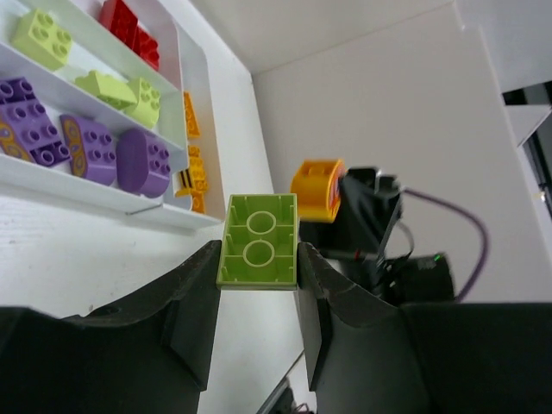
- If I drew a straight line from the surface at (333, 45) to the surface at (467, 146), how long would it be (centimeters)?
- ~40.6cm
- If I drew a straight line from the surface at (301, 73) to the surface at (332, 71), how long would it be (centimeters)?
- ~8.1cm
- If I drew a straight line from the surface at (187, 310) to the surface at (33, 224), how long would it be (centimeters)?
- ~22.0cm
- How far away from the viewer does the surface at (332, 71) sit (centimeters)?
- That's 85.0cm.
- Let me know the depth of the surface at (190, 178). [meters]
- The surface at (190, 178) sits about 0.427m away.
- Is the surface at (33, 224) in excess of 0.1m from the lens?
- yes
